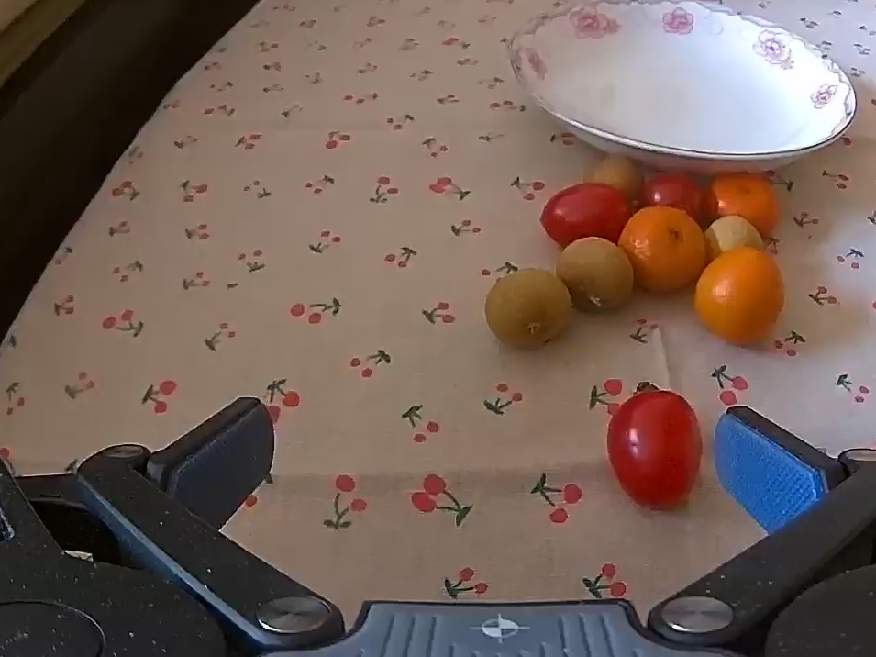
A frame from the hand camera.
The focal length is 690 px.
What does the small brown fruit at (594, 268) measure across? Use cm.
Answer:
Approximately 2.5 cm.
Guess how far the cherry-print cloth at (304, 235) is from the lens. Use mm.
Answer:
Approximately 289 mm.
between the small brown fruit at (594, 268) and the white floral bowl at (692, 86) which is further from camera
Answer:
The white floral bowl.
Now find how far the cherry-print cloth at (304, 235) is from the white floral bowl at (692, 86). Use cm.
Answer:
Approximately 23.0 cm.
